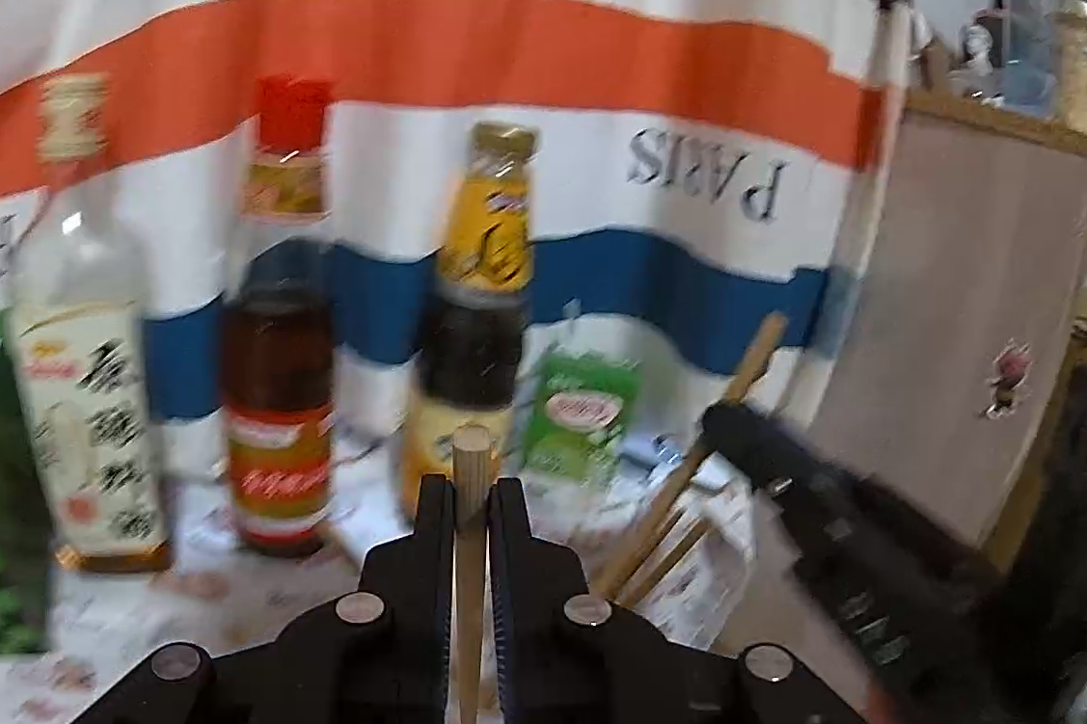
[request] If someone accidentally deleted half the image and the red-capped bottle @ (275, 343) survived, which half went, left or right?
[reply] right
[request] With columns numbered from the left edge, is the column shift that would bring the red-capped bottle @ (275, 343) to the centre negative or positive?
[reply] positive
